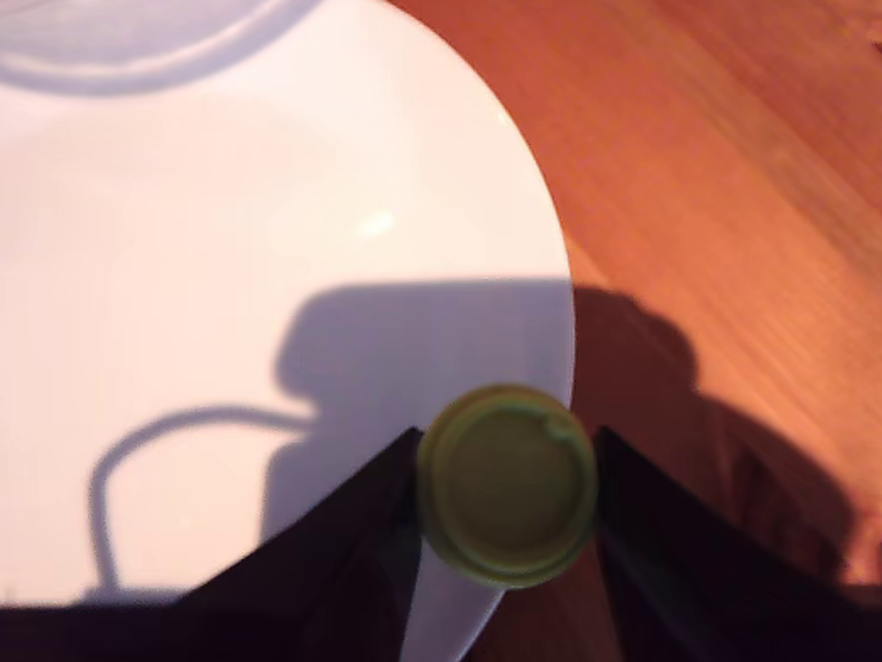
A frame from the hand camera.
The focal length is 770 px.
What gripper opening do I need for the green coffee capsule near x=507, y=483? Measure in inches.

approximately 1.1 inches

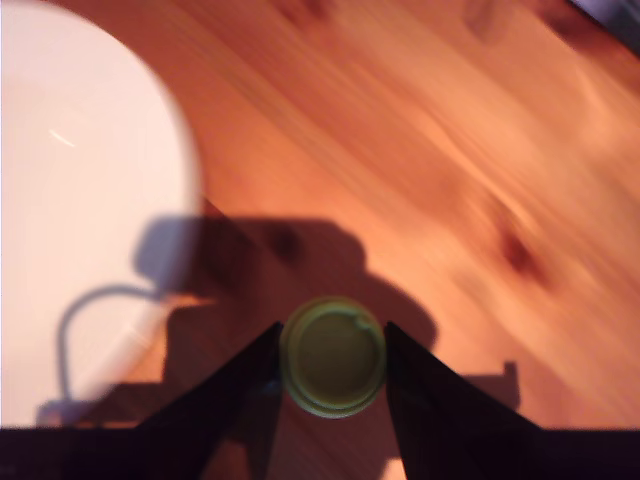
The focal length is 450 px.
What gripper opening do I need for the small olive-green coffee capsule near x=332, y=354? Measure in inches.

approximately 1.1 inches

